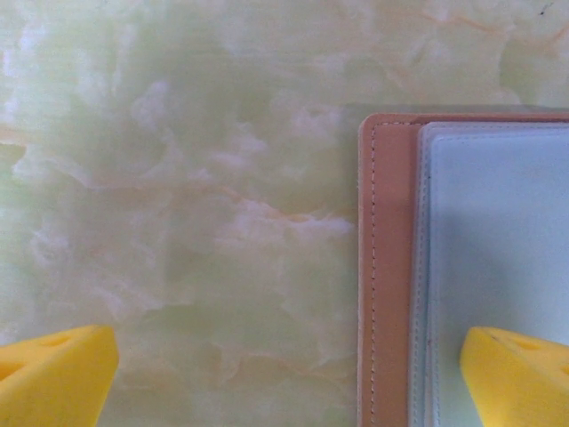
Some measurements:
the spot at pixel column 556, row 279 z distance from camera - 9.3 cm.
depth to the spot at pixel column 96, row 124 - 10.6 cm.
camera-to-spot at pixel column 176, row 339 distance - 10.3 cm.
